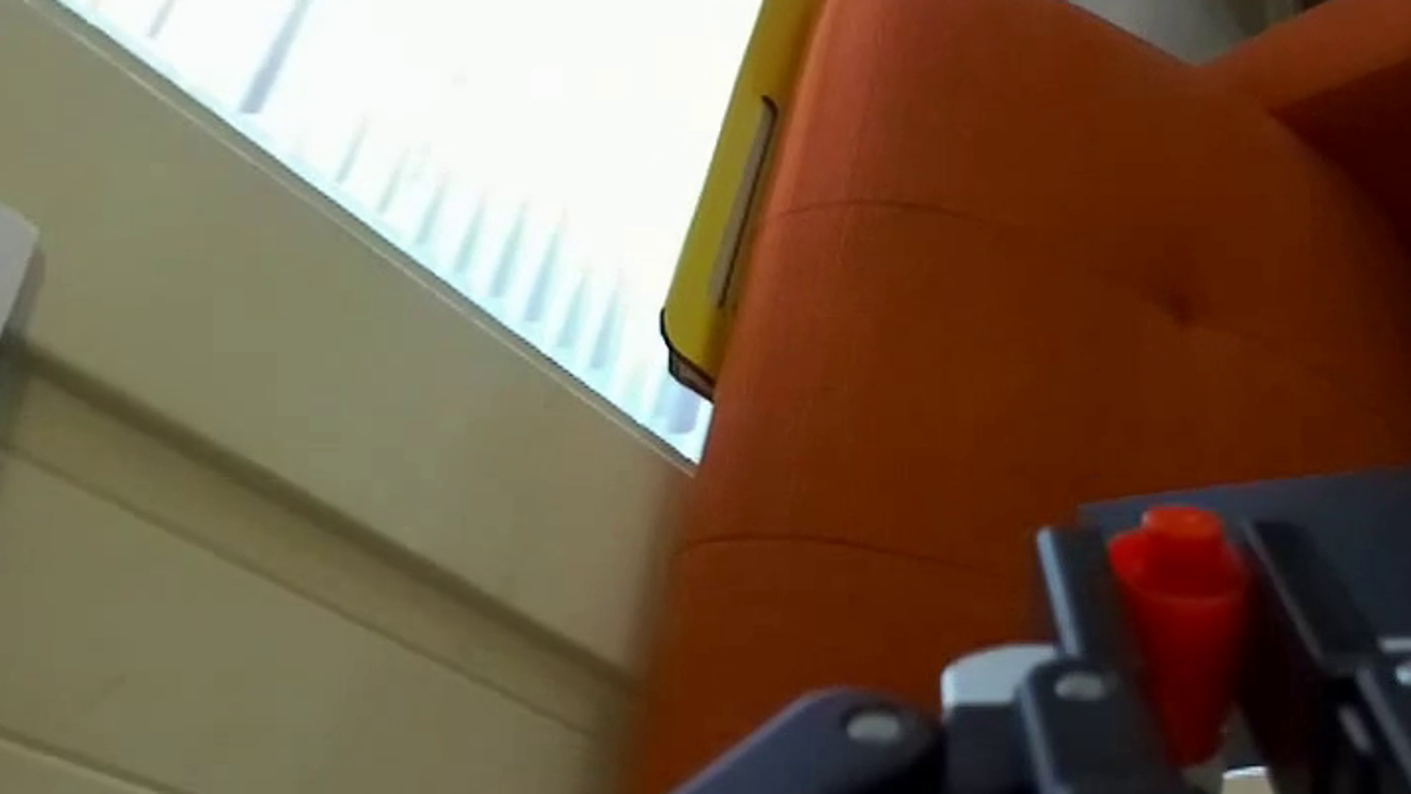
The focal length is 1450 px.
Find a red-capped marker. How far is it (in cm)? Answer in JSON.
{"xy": [1178, 567], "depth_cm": 16.2}
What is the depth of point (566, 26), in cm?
69.9
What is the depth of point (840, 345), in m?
0.662
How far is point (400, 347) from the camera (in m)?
0.579
